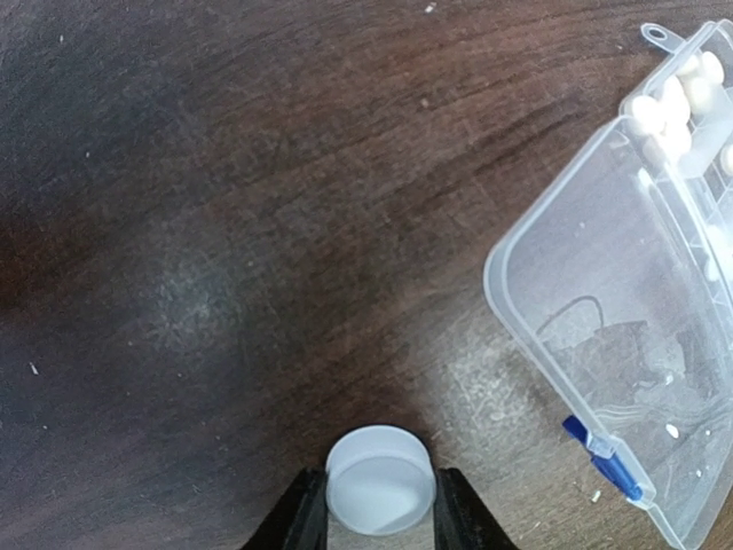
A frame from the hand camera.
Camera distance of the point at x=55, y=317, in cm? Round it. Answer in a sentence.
The point at x=55, y=317 is at a depth of 9 cm.
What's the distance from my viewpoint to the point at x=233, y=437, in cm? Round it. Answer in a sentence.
The estimated depth of the point at x=233, y=437 from the camera is 10 cm.
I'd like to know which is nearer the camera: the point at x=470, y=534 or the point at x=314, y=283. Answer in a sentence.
In the depth comparison of the point at x=470, y=534 and the point at x=314, y=283, the closer one is the point at x=470, y=534.
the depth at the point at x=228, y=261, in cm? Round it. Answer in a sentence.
The distance between the lens and the point at x=228, y=261 is 9 cm.
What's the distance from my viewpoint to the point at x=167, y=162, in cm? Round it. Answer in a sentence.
The point at x=167, y=162 has a depth from the camera of 9 cm.
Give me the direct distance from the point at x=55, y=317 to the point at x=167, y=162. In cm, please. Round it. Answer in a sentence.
Taking depth into account, the point at x=55, y=317 and the point at x=167, y=162 are 6 cm apart.
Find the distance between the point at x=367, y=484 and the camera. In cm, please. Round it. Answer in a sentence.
The range from the camera to the point at x=367, y=484 is 9 cm.
